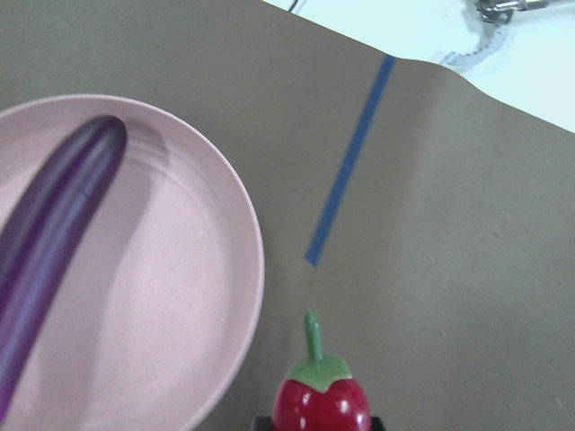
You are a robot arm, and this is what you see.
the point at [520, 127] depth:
32 cm.
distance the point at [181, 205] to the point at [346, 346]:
14 cm.
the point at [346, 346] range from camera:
27 cm.
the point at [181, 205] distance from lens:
28 cm.
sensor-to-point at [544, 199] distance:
31 cm.
